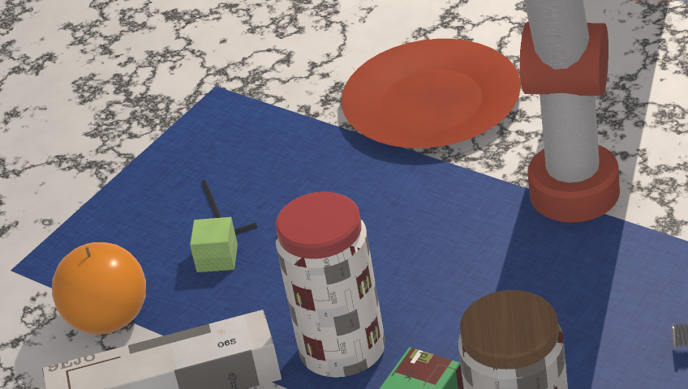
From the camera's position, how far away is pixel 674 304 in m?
1.495

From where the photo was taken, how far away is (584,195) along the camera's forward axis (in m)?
1.564

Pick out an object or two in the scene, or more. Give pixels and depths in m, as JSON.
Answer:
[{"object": "plate", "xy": [431, 93], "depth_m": 1.750}, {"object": "jar", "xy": [329, 284], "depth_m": 1.411}]

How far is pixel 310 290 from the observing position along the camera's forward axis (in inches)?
55.78

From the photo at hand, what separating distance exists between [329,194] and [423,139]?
27.1 cm

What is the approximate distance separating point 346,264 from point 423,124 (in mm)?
340

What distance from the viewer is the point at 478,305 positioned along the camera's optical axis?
53.36 inches

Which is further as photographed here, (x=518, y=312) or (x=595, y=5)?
(x=595, y=5)

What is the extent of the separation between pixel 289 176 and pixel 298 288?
0.930 feet

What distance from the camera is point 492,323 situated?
1.338 m

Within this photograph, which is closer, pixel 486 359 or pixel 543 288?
pixel 486 359

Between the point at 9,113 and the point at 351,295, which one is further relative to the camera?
the point at 9,113

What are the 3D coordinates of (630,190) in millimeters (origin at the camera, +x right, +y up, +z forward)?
(251, 3, 1610)

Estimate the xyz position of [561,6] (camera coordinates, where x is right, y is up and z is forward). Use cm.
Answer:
(16.7, 14.6, 141.8)

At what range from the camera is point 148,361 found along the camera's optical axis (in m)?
1.469

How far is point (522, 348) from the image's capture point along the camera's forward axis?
51.78 inches

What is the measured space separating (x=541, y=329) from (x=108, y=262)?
39.3 centimetres

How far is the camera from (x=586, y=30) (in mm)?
1473
